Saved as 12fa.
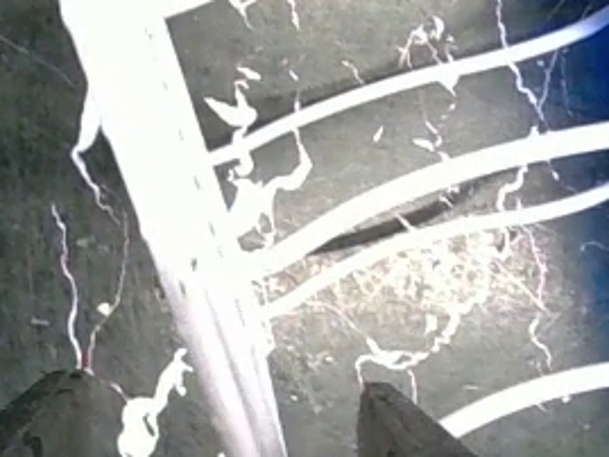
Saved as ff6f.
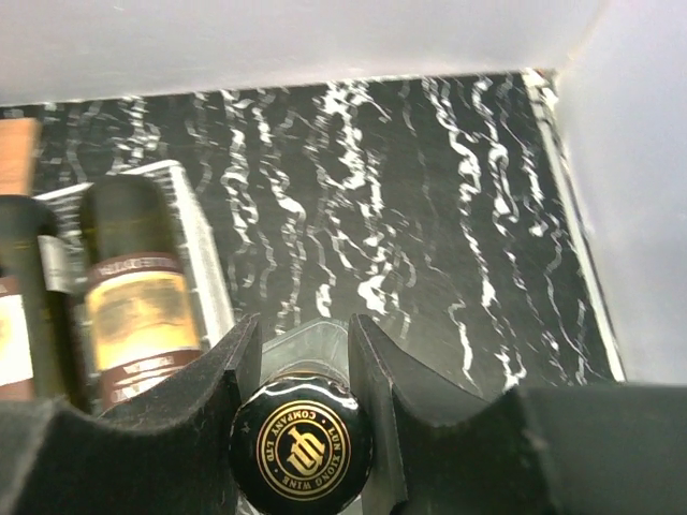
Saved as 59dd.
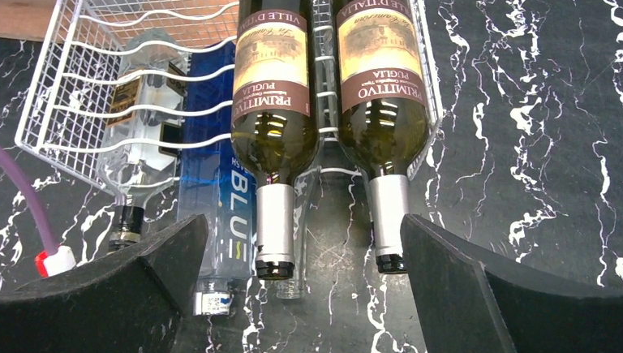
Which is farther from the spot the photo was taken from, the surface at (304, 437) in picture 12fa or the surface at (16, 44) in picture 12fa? The surface at (304, 437) in picture 12fa
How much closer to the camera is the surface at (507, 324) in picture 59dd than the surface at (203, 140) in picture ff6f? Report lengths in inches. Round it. 19 inches
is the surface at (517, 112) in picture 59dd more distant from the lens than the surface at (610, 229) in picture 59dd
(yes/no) Yes
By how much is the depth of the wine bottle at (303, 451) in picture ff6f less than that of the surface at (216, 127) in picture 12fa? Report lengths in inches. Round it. 7 inches
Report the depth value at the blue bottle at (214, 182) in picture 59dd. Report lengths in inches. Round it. 14 inches
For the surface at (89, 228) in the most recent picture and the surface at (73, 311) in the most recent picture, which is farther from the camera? The surface at (89, 228) in the most recent picture
